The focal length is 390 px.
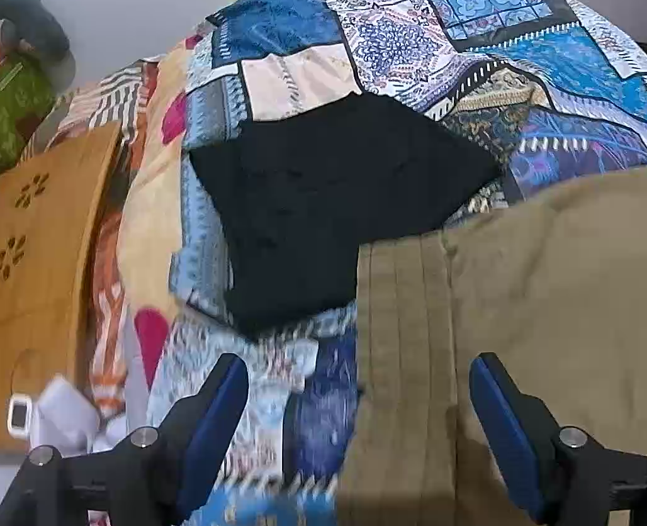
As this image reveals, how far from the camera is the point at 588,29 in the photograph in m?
0.425

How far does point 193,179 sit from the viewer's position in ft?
1.335

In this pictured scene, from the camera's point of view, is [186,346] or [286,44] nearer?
[186,346]

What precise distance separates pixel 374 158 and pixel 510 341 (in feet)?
0.860

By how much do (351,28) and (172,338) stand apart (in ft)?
1.632

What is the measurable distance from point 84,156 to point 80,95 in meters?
0.356

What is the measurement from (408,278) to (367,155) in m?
0.221

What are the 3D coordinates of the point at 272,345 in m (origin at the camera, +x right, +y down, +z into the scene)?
(-0.041, 0.064, 0.297)

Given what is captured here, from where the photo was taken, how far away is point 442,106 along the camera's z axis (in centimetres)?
41.4

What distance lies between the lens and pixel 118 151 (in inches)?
21.24

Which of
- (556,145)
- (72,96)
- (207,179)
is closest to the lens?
(556,145)

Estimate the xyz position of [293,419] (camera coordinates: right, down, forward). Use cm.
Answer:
(-2.0, 9.8, 22.9)

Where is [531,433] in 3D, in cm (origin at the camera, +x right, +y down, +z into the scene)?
(4.5, 3.8, 7.0)

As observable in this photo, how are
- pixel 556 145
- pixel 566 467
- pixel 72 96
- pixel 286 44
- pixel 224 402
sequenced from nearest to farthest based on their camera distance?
pixel 566 467
pixel 224 402
pixel 556 145
pixel 286 44
pixel 72 96

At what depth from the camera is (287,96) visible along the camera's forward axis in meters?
0.477

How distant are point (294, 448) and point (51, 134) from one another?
2.662ft

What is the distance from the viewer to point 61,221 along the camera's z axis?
1.436 ft

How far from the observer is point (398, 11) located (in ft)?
1.742

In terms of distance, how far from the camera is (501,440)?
0.262 ft

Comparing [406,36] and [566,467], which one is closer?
[566,467]

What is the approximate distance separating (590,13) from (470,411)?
667 millimetres

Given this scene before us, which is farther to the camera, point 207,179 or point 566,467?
point 207,179

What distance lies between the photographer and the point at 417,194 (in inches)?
13.07
